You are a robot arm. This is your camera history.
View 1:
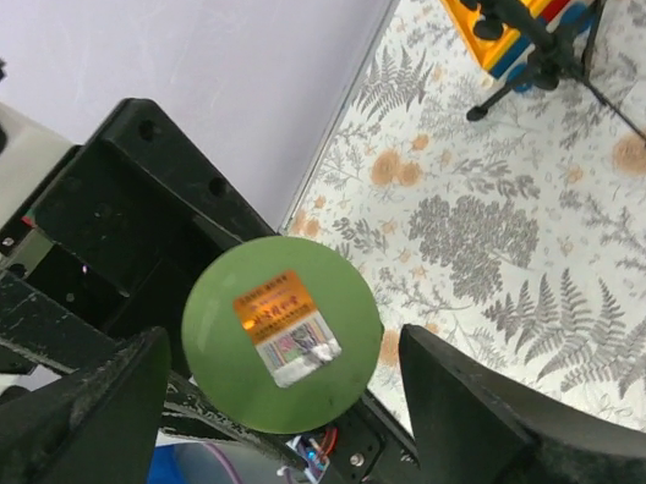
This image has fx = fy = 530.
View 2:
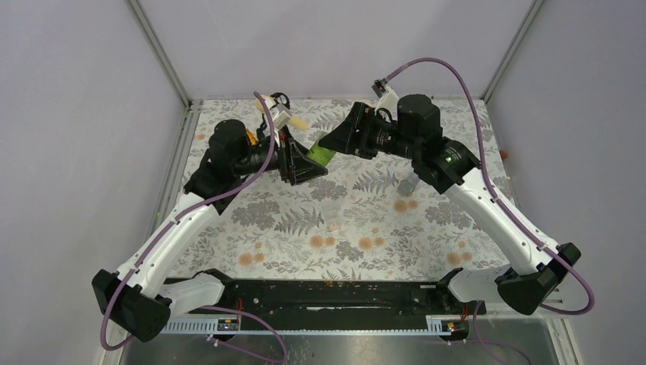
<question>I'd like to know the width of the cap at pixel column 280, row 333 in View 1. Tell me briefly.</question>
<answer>The cap at pixel column 280, row 333 in View 1: about 1.9 inches.</answer>
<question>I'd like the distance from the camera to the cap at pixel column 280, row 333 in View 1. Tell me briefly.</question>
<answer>The cap at pixel column 280, row 333 in View 1 sits about 5.1 inches away.</answer>
